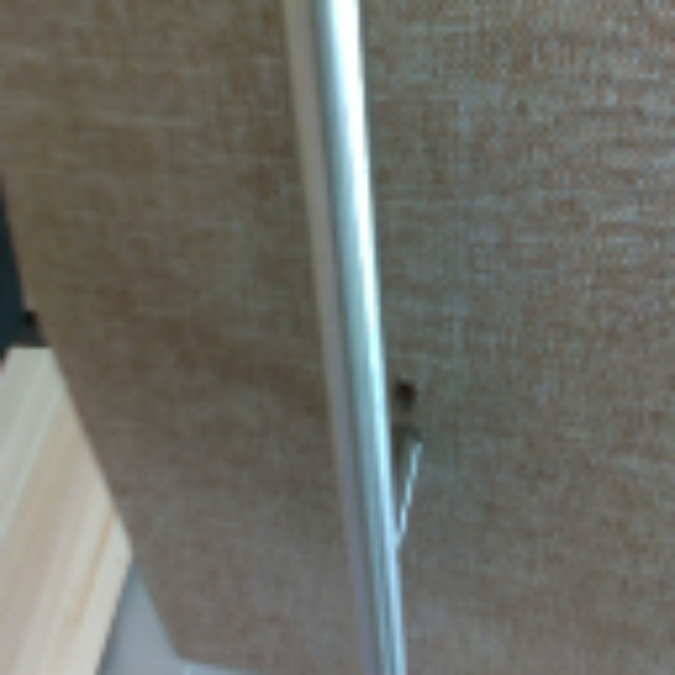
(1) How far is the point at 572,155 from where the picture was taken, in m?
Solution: Estimated at 0.123 m.
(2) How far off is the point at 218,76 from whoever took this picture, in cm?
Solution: 13.3 cm.
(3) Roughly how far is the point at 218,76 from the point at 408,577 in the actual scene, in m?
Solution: Around 0.136 m.
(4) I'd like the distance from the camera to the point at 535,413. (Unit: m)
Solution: 0.161 m from the camera.
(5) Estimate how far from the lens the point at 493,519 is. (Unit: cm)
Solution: It's about 18.8 cm away.
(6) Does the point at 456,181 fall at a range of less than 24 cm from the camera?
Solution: Yes
